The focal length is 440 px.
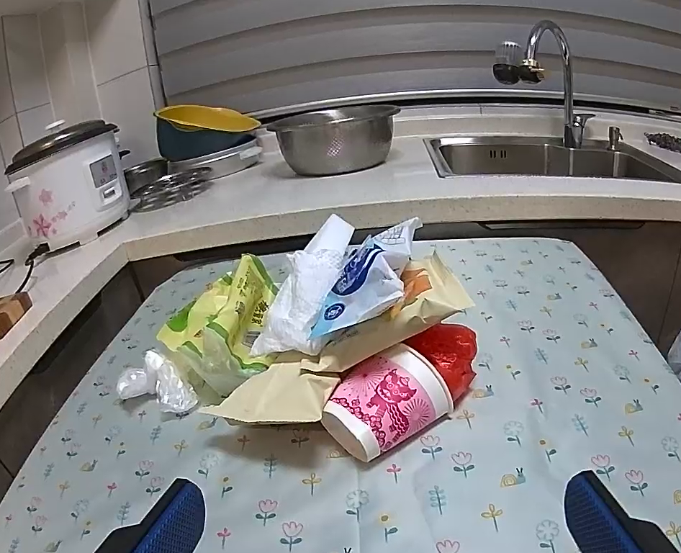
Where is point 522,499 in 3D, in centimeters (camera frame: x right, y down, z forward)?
(12.6, 15.1, 25.9)

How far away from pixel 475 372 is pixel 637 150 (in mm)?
987

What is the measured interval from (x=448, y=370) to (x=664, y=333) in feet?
2.253

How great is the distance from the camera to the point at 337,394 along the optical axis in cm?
34.0

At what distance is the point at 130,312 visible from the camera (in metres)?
0.744

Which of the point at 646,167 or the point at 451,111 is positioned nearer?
the point at 646,167

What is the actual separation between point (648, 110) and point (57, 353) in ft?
5.204

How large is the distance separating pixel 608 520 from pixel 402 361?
0.881ft

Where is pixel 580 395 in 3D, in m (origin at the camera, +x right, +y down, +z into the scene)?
(0.209, 0.098, 0.335)

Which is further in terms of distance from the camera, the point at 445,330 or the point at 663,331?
the point at 663,331

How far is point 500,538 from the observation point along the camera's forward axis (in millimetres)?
235

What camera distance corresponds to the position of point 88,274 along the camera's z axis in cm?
62.7

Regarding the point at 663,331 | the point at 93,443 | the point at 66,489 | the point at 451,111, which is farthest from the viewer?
the point at 451,111

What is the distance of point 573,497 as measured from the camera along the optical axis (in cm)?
9.3

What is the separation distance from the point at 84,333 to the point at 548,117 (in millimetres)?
1202

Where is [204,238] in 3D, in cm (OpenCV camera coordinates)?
(-22.6, -6.8, 71.9)

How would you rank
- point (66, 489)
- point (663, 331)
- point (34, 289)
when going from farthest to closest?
point (663, 331), point (34, 289), point (66, 489)

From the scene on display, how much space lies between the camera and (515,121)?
1.107 metres

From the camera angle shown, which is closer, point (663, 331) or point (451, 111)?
point (663, 331)

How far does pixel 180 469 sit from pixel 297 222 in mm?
437

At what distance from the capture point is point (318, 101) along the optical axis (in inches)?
46.73

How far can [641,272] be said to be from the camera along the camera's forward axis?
673 millimetres

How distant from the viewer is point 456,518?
25.7 cm
